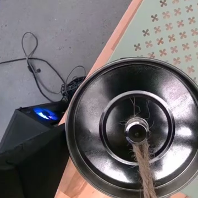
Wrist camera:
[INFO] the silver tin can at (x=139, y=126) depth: 8.8 cm.
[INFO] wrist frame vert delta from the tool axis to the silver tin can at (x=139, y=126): 1.3 cm up.
